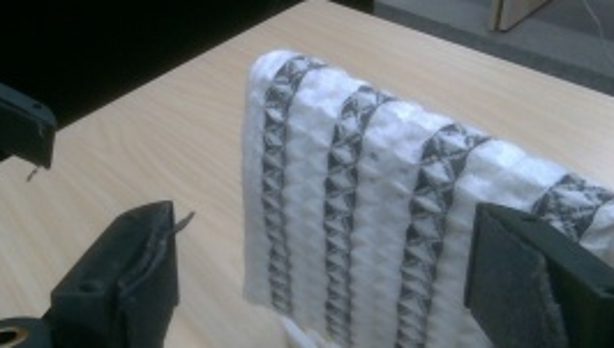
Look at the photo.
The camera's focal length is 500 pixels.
Quick one: depth of the towel at (412, 224)? A rough figure will do. Answer: 6 inches.
Quick one: depth of pixel (485, 312)? A rough figure will do. Answer: 4 inches.
Quick one: depth of pixel (294, 44)? A rough figure will do. Answer: 24 inches.
Quick one: depth of pixel (208, 328)? A rough figure will do. Answer: 13 inches.
Quick one: depth of pixel (114, 296)? A rough figure will do. Answer: 3 inches.
Quick one: depth of pixel (331, 309)? A rough figure will do. Answer: 9 inches.
Estimate the distance between the camera and pixel (444, 296). A rough figure will do. Answer: 7 inches.
